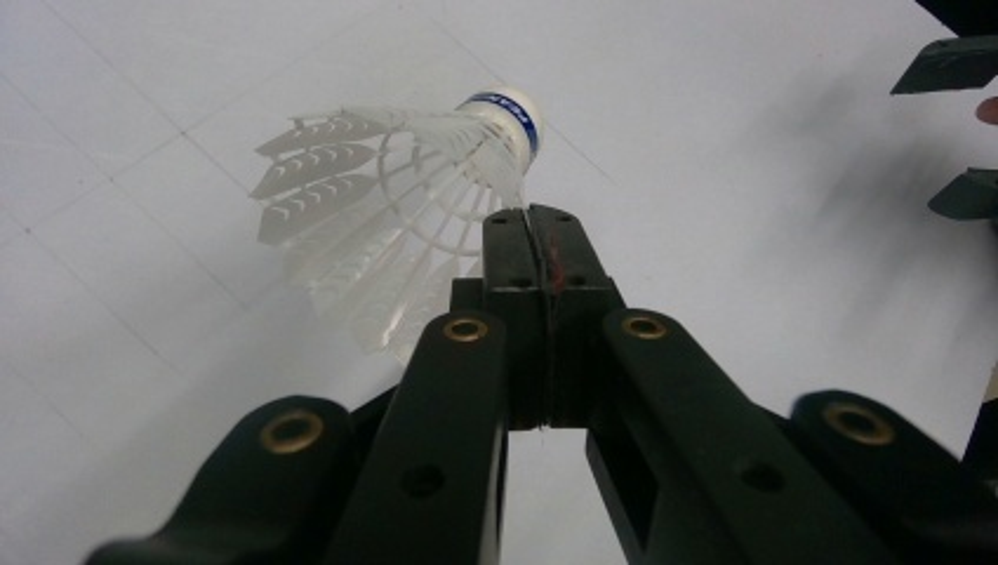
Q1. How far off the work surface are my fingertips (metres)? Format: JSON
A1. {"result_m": 0.10}

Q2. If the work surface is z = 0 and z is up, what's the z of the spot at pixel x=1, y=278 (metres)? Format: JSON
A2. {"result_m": 0.00}

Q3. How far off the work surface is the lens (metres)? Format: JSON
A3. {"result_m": 0.19}

